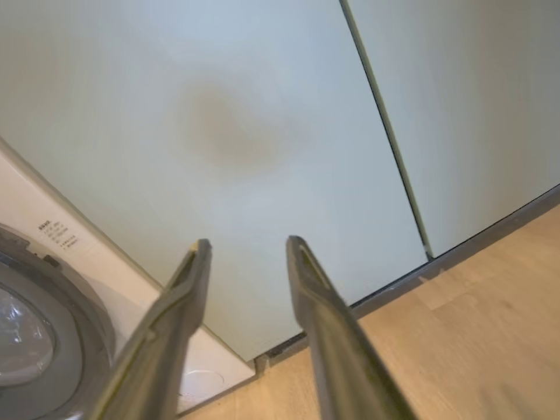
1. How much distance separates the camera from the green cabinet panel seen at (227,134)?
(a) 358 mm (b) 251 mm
a
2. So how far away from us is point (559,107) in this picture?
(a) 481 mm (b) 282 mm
a
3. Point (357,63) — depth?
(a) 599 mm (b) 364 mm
b
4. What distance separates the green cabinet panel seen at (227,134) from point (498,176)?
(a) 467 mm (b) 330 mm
a
